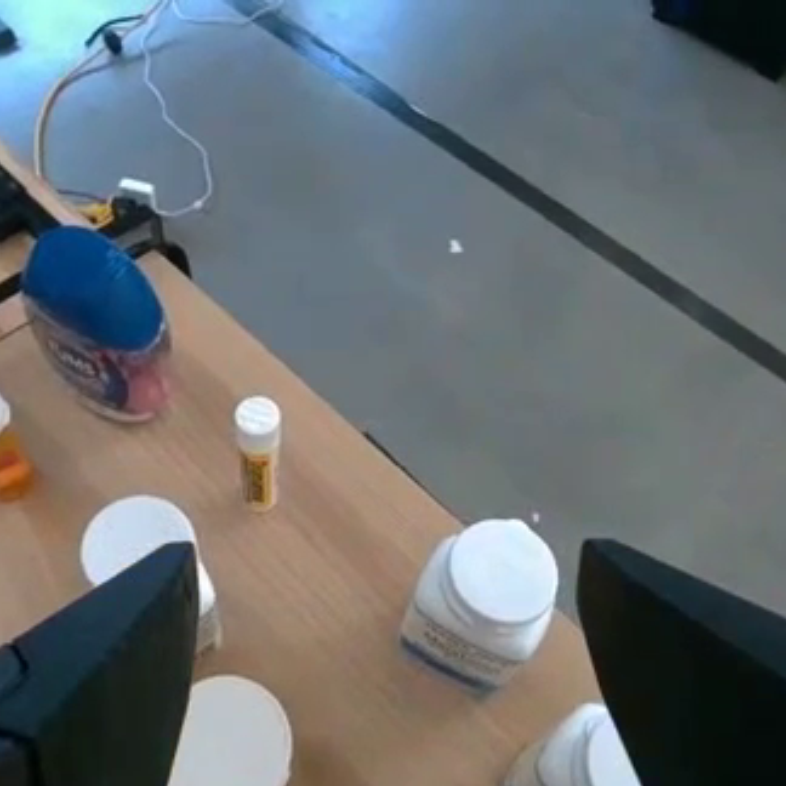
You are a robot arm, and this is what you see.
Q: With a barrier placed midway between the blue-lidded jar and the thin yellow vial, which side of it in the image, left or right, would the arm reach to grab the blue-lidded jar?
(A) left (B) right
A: A
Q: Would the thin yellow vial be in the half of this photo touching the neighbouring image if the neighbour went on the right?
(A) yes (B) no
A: B
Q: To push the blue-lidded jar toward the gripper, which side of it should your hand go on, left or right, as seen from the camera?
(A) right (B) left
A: B
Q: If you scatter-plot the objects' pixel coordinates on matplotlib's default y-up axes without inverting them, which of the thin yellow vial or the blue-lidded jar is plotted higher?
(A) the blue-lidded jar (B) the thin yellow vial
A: B
